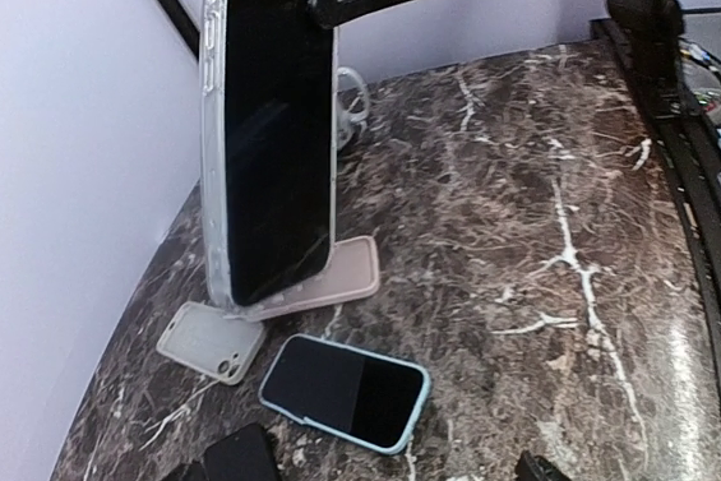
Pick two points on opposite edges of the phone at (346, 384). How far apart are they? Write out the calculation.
Physical span ≈ 7.4 cm
Opposite edges: (329, 431), (359, 349)
Span in pixels = sqrt((359 - 329)^2 + (431 - 349)^2) = 87 px
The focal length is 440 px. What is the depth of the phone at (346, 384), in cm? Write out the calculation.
Distance = focal length * physical span / span in pixels = 440 * 7.4 / 87 = 37.4 cm
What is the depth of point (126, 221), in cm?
65.1
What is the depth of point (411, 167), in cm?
52.2
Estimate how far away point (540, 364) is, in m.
0.306
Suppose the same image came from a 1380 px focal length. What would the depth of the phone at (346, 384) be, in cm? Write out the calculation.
Distance = focal length * physical span / span in pixels = 1380 * 7.4 / 87 = 117.4 cm
